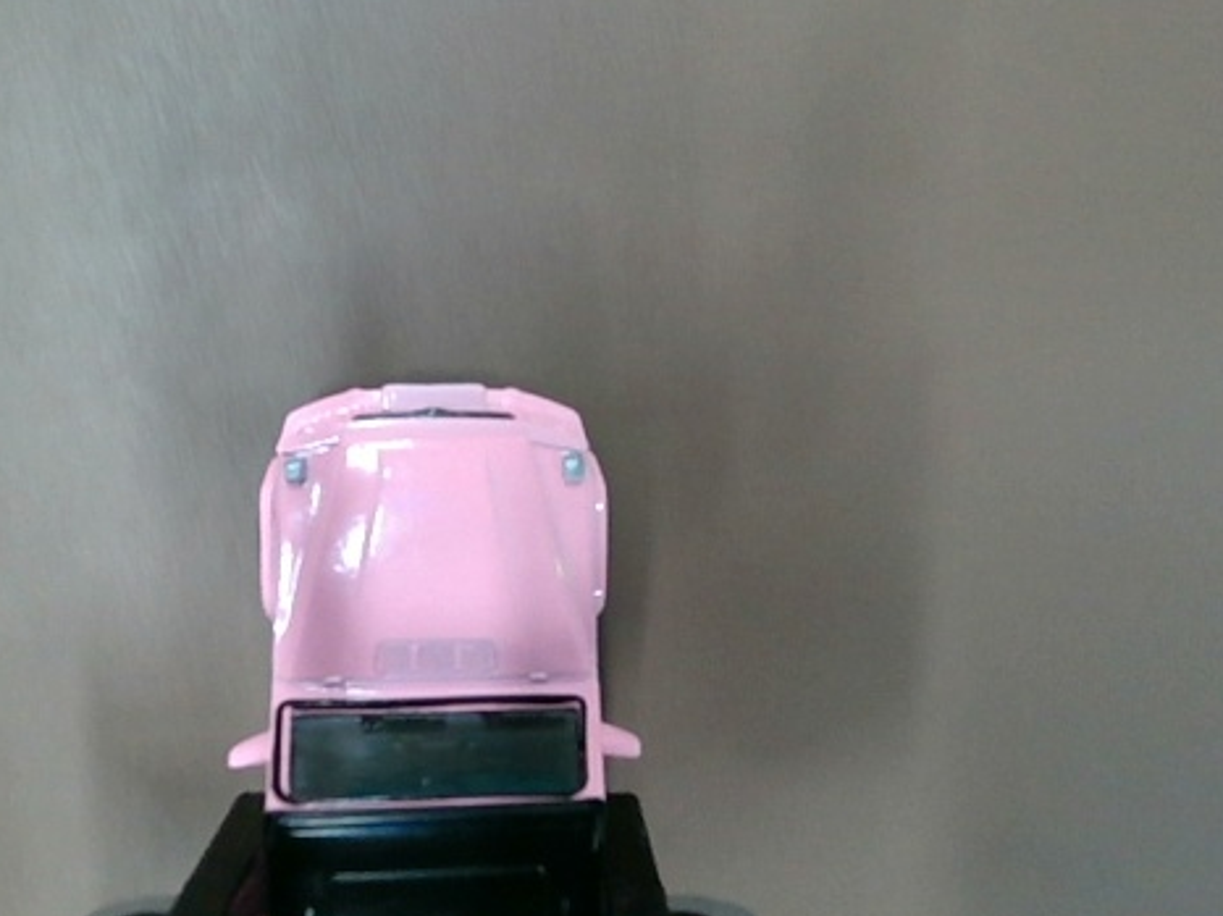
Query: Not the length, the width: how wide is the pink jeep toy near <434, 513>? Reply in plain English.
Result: The pink jeep toy near <434, 513> measures 4.9 cm across.
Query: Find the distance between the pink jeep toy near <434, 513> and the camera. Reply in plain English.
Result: From the look of it, the pink jeep toy near <434, 513> is 14.1 cm from the camera.
